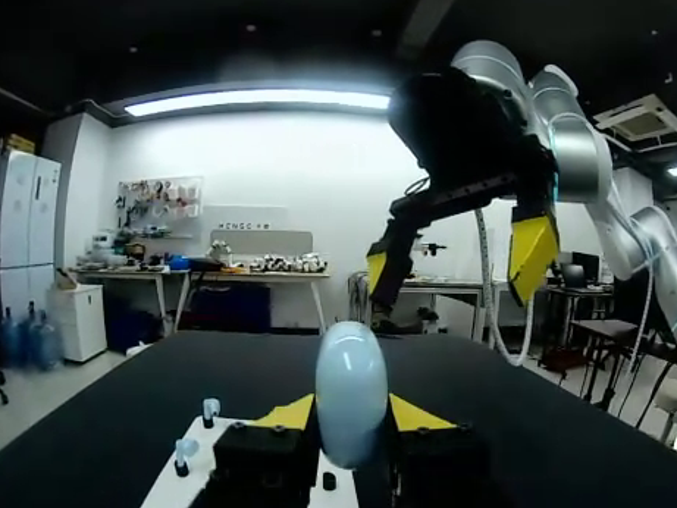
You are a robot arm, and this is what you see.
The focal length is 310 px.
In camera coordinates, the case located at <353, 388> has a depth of 85 millimetres.
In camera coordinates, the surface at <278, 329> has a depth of 2971 millimetres.
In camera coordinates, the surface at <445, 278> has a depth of 2762 millimetres.
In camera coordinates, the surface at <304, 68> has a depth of 2750 millimetres.
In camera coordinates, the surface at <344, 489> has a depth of 185 millimetres.
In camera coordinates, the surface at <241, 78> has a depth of 2711 millimetres.
